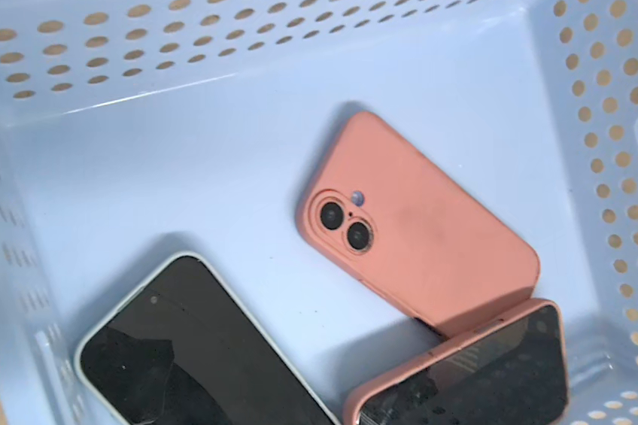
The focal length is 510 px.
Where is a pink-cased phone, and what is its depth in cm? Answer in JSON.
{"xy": [389, 217], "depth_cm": 26.4}
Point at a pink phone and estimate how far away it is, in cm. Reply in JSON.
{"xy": [439, 417], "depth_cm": 26.2}
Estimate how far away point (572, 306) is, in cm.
31.8
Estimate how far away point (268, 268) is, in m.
0.251
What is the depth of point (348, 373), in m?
0.266
